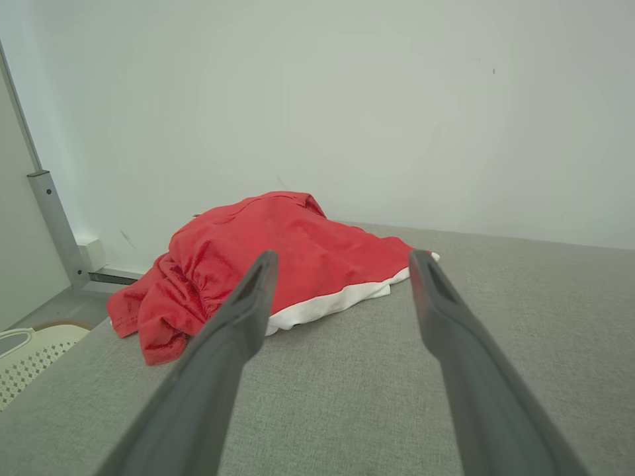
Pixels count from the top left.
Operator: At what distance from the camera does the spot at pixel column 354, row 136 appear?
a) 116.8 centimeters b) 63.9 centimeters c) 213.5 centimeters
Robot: b
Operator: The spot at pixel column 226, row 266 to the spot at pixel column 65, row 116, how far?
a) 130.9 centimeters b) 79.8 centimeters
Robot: b
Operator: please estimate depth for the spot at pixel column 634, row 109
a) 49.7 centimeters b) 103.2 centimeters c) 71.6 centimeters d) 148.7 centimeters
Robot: a
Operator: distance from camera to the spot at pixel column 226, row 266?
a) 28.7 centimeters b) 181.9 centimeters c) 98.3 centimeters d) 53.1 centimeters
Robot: a
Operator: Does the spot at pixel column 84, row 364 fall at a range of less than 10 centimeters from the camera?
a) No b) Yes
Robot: a
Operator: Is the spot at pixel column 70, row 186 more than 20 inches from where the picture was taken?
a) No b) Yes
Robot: b
